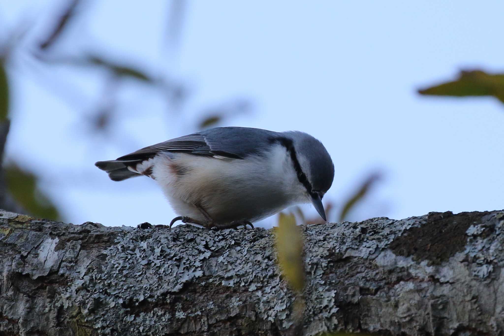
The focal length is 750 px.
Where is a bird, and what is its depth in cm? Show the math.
Position in the image: (232, 175)
Edge pixels: (97, 165), (332, 175)
Size in pixels = sqrt((332 - 97)**2 + (175 - 165)**2) = 235 px
Physical size ~ 12.0 cm
Distance from the camera = focal length * physical size / size in pixels = 750 * 12.0 / 235 = 38.3 cm
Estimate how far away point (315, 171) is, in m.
0.378
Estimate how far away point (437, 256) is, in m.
0.248
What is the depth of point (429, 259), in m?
0.249
